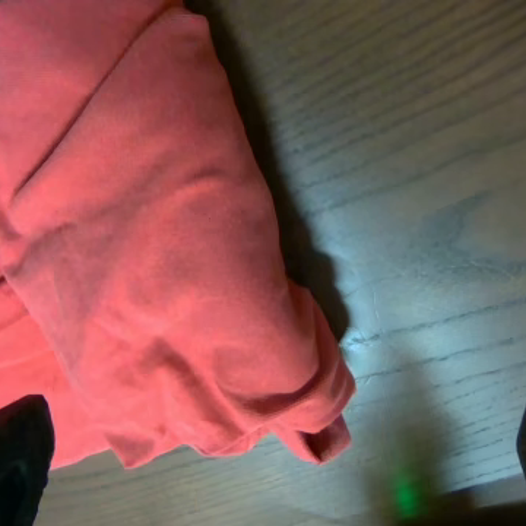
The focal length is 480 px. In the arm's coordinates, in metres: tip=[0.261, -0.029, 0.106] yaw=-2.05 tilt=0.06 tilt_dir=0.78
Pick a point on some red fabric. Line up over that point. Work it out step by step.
Red fabric: pixel (51, 265)
Going straight down, the gripper lands at: (300, 230)
Gap right in the image ≈ -0.091 m
Gap up in the image ≈ -0.002 m
Image right, in the arm's axes = (cos(yaw), sin(yaw)) = (cos(-2.05), sin(-2.05)) = (-0.461, -0.887)
Image up, in the arm's axes = (-sin(yaw), cos(yaw)) = (0.887, -0.461)
Move = gap right × image right + gap up × image up = -0.091 × (-0.461, -0.887) + (-0.002) × (0.887, -0.461) = (0.040, 0.082) m
Target = tip + move = (0.261, -0.029) + (0.040, 0.082) = (0.301, 0.053) m
Length of the move = √(0.040² + 0.082²) = 0.091 m
Lined up before moving (within 0.02 m)? 0.091 ≥ 0.02, so no
